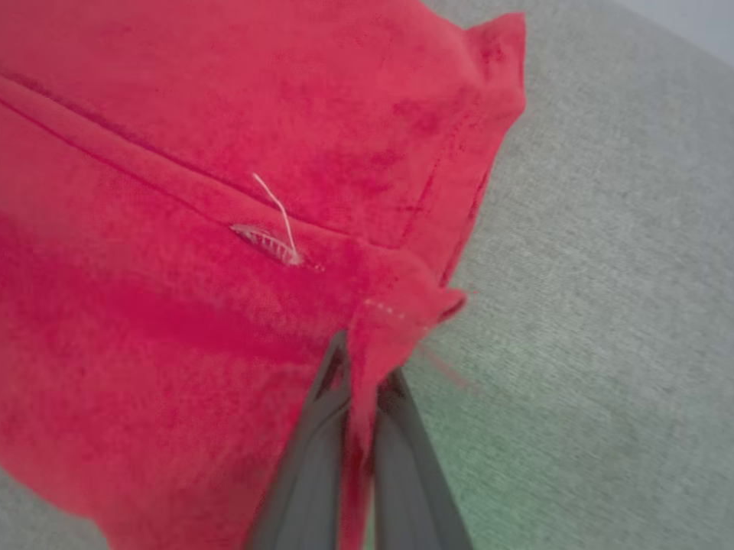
Input: How far is it from the point at (271, 120) over to the point at (93, 287), in centimetres? Leave out the unit.
Output: 8.2
Input: Tell me which of the point at (225, 486) and the point at (271, 120) is more distant from the lens.
Output: point at (271, 120)
Input: Find the distance between the point at (0, 448) and the camera. Answer in centimetres. Leave out the unit.
Output: 10.5
